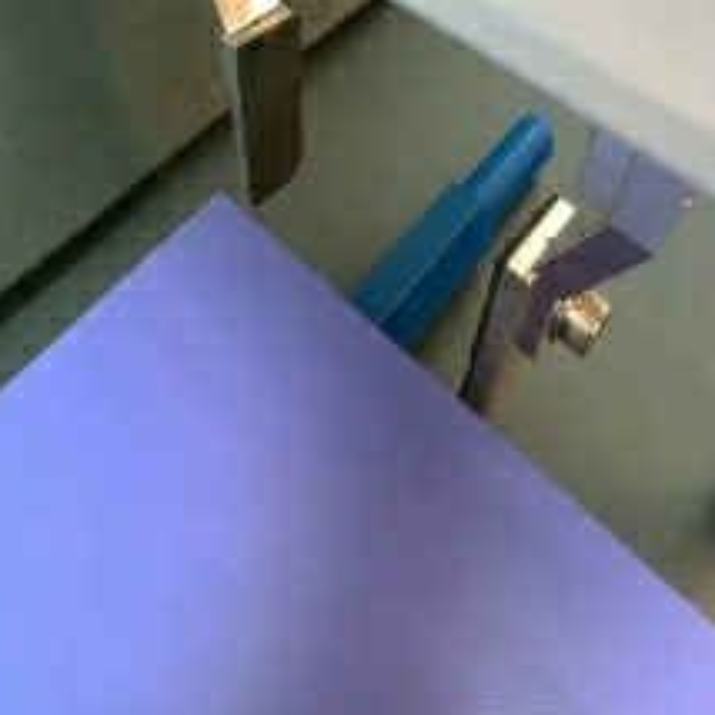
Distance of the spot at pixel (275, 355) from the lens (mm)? 94 mm
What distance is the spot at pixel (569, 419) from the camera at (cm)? 15.2 cm
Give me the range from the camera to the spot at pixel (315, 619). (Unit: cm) 7.3 cm
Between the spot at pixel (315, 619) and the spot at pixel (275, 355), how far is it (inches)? 1.4 in
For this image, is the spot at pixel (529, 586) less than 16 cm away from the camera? Yes
